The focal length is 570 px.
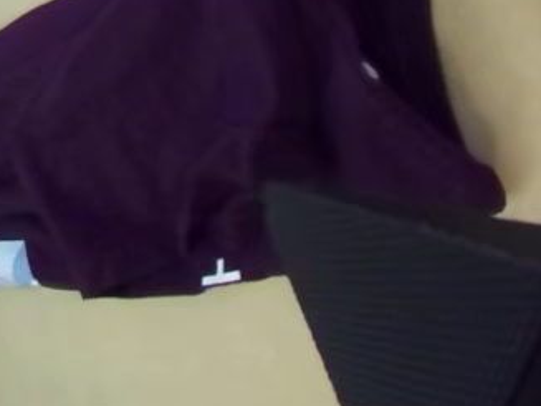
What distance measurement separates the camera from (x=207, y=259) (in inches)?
12.23

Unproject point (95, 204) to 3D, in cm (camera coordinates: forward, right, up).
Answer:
(31.6, -9.9, -0.2)

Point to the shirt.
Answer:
(161,105)

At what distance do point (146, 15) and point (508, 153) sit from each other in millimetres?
194

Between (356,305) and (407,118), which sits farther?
(407,118)

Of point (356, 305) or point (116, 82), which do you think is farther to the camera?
point (116, 82)

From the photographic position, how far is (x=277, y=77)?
247 millimetres

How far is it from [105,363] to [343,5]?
0.277 meters

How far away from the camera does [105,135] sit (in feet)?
0.992

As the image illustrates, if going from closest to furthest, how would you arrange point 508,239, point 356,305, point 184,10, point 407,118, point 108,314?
1. point 508,239
2. point 356,305
3. point 407,118
4. point 184,10
5. point 108,314

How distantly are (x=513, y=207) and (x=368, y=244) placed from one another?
19.4 cm

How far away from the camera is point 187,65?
0.282 meters

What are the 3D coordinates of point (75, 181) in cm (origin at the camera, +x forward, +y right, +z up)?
(31.4, -11.1, 1.1)

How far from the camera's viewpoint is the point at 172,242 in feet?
1.021

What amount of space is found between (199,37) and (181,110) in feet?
0.128

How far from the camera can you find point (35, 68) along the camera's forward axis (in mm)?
338

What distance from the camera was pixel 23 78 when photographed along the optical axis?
34.3 centimetres

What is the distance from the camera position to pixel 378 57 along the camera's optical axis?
0.248 meters
